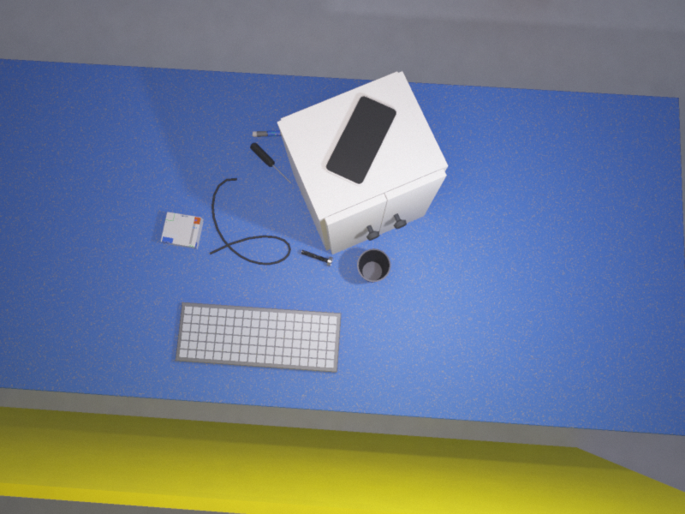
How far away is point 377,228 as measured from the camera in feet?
3.917

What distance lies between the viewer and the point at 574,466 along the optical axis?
1.456 m

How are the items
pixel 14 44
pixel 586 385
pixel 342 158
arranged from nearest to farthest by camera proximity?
1. pixel 342 158
2. pixel 586 385
3. pixel 14 44

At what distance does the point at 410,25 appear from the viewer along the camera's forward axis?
2.069 metres

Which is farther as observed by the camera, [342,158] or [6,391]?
[6,391]

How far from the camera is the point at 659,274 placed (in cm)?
126.1

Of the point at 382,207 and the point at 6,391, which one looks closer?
the point at 382,207

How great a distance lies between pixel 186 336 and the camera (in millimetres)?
1232

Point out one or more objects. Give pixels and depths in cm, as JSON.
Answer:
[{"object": "cup", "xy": [373, 265], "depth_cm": 126.7}]

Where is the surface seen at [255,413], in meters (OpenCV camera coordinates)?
(-0.287, 0.515, 1.839)

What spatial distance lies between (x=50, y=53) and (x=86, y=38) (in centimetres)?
14.2

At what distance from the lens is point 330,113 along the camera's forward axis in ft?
3.322

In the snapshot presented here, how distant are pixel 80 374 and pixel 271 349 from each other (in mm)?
429

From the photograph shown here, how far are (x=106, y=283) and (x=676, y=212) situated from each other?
1316 mm

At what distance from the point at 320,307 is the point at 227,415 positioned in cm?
78.4

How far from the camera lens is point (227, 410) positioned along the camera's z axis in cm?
184.1

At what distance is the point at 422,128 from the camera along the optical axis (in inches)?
39.58

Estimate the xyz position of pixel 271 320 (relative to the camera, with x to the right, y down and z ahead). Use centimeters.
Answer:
(-15.7, 14.2, 123.9)
